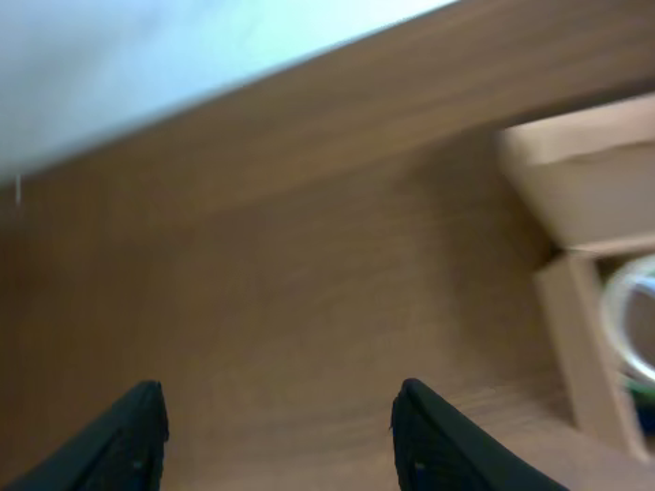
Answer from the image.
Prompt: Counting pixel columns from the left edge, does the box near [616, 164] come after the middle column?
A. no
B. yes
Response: B

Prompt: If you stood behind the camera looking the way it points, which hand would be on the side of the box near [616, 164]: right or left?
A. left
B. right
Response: B

